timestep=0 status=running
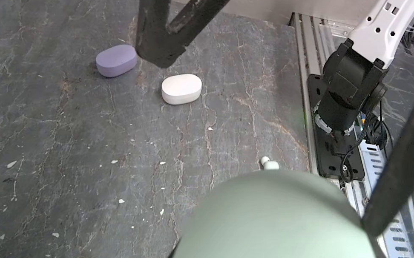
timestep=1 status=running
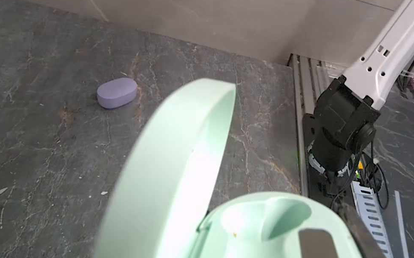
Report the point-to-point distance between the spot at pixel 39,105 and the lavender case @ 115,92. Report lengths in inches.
4.1 inches
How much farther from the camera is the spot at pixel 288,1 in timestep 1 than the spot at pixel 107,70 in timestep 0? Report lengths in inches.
5.2 inches
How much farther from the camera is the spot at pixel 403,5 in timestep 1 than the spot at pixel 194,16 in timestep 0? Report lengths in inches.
7.6 inches
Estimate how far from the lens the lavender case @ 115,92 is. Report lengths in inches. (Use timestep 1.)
19.9 inches
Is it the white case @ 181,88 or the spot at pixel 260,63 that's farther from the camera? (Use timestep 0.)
the spot at pixel 260,63
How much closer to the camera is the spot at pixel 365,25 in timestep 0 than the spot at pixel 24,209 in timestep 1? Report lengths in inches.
3.3 inches
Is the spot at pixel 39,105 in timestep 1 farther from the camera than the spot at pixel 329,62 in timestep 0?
yes
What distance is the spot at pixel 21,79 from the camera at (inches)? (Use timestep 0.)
18.8 inches
